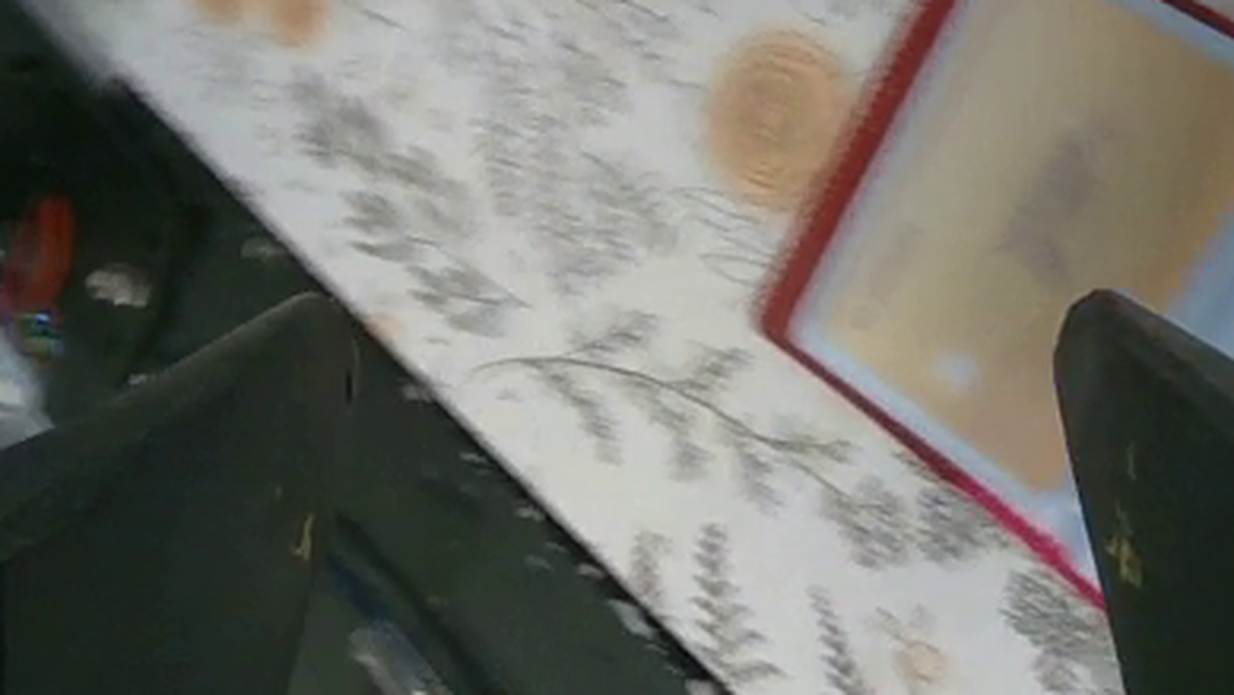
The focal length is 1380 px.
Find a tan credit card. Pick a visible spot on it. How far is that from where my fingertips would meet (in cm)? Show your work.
Where the fingertips would meet: pixel (703, 321), depth ≈ 14.9 cm
Tan credit card: pixel (1086, 134), depth ≈ 25.1 cm
Forward = object depth − fingertip depth = 25.1 − 14.9 = 10.2 cm
Right of the fingertips ≈ 7.0 cm
Down from the fingertips ≈ -2.1 cm
Straight-line distance = √(forward² + right² + down²) = √(10.2² + 7.0² + (-2.1)²) = 12.5 cm
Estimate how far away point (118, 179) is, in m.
0.444
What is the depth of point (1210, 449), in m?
0.104
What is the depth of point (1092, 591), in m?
0.251
